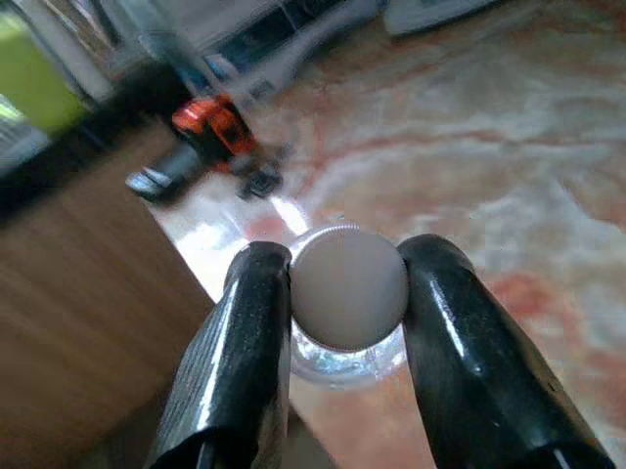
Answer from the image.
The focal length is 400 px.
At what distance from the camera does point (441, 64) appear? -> About 54.0 cm
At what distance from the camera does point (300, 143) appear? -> About 56.0 cm
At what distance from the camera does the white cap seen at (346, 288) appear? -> About 8.8 cm
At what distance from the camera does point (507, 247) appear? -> About 29.7 cm
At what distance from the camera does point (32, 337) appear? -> About 96.6 cm
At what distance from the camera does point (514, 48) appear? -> About 48.7 cm
